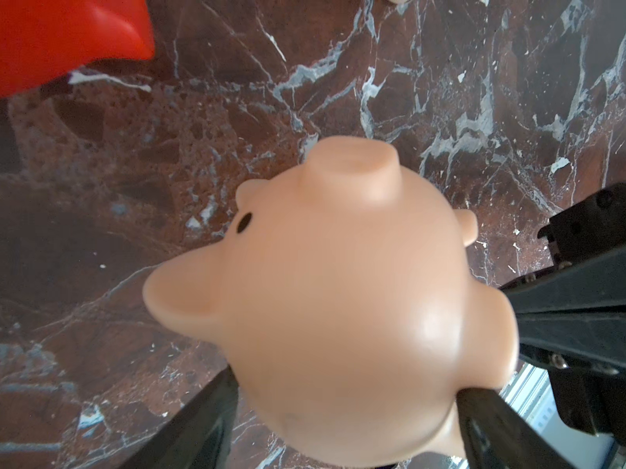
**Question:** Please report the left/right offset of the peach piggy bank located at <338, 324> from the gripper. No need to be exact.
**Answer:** 2 millimeters left

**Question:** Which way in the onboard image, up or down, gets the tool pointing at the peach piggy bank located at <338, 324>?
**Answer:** up

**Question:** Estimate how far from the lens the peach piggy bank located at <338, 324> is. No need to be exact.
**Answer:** approx. 66 millimeters

